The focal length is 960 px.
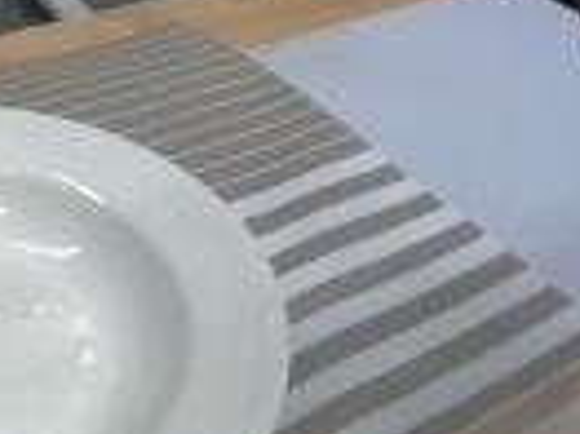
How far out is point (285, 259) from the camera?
391 mm

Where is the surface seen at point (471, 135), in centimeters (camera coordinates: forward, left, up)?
(49.2, -8.6, 4.0)

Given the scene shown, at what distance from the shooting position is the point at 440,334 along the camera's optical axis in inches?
14.89

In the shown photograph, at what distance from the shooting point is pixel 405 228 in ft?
1.39

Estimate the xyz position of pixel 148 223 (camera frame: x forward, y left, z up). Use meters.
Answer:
(0.350, 0.052, -0.002)

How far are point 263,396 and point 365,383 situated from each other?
69 millimetres

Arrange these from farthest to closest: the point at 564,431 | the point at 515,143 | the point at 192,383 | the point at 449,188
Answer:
the point at 515,143, the point at 449,188, the point at 564,431, the point at 192,383

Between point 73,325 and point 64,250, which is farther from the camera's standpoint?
point 64,250

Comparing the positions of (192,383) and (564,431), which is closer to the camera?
(192,383)

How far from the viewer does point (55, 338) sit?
324 millimetres

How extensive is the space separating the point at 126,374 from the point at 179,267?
4.3 centimetres

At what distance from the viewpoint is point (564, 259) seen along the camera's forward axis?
0.43m

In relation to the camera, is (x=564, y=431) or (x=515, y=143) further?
(x=515, y=143)

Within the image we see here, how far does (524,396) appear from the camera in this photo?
34.4cm

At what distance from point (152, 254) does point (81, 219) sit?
3.4 cm

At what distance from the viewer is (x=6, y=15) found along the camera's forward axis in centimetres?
170.5

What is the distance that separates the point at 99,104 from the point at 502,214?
190 millimetres

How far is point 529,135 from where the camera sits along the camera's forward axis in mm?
502

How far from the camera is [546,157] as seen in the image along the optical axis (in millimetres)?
489

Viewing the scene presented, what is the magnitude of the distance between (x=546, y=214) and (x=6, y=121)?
0.24 meters

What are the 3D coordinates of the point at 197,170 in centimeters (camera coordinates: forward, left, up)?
(42.4, 4.2, 2.1)

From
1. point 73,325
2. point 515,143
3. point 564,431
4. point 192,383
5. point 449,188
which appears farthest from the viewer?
point 515,143

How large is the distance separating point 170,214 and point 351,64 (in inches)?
8.08
